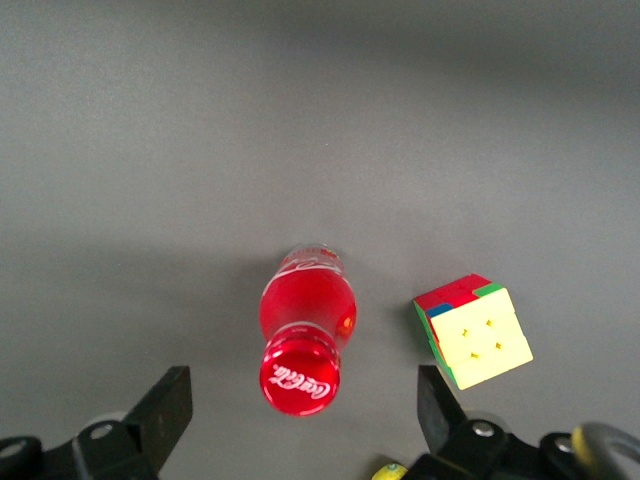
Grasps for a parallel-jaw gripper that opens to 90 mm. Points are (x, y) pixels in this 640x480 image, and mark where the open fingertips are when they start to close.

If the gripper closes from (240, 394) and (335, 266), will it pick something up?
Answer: Yes

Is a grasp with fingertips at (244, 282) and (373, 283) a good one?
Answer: No

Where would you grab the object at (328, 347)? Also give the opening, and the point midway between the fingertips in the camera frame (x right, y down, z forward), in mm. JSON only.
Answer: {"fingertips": [[240, 337], [365, 348]], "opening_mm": 49, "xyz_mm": [-8, 40, 149]}

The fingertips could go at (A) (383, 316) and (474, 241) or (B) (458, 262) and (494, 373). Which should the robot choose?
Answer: B

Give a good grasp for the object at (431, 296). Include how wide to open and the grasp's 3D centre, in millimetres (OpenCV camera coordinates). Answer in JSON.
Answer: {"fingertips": [[444, 379], [481, 267]], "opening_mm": 88, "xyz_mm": [102, 62, 283]}

